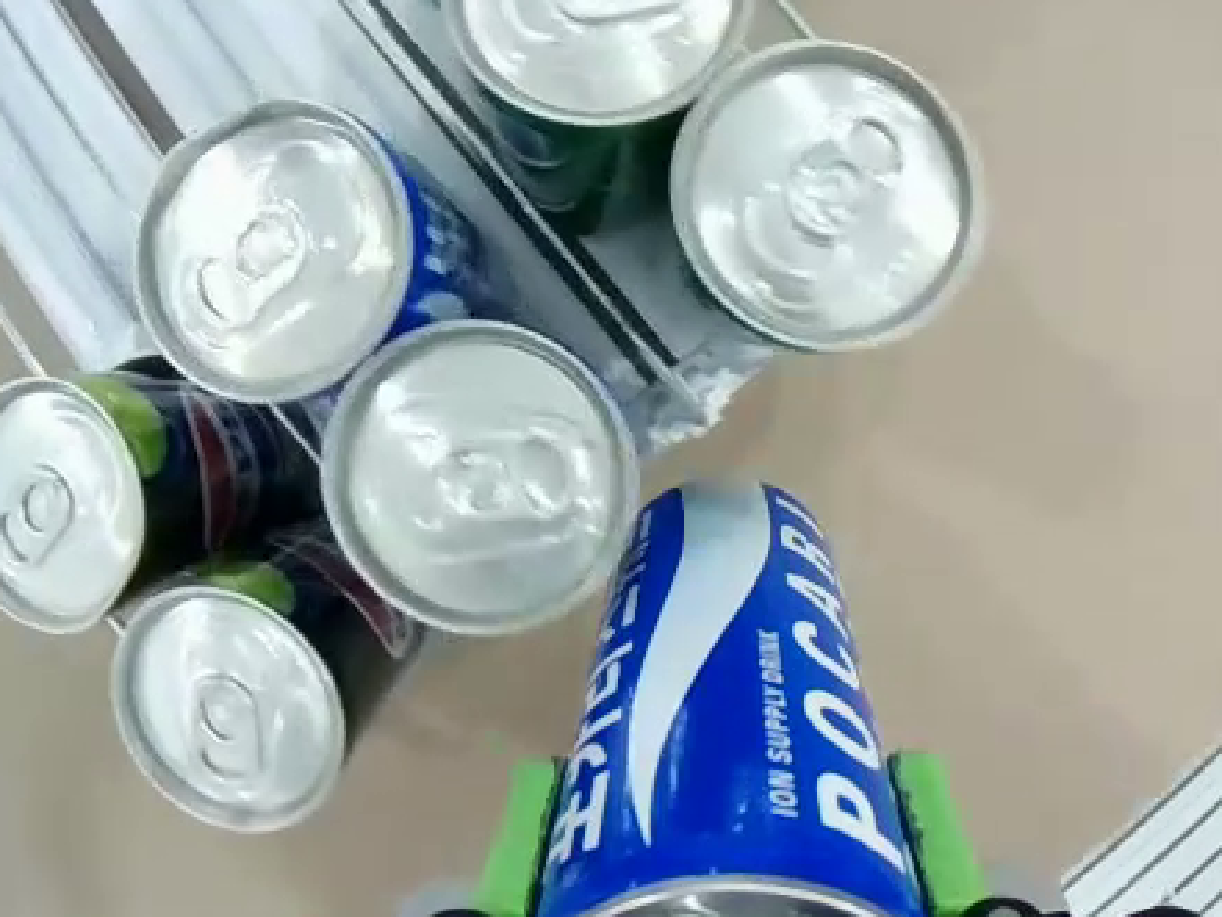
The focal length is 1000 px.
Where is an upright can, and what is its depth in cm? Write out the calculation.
Pixel: (483, 475)
Edge pixels: (381, 355), (578, 602)
Size in the image = sqrt((578 - 381)**2 + (602 - 355)**2) = 316 px
True size ~ 5.2 cm
Distance = focal length * true size / size in the image = 1000 * 5.2 / 316 = 16.5 cm
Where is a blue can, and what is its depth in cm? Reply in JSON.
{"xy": [724, 741], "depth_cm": 12.0}
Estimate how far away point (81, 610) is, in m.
0.17
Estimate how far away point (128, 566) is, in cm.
17.0
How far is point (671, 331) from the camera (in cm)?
29.3
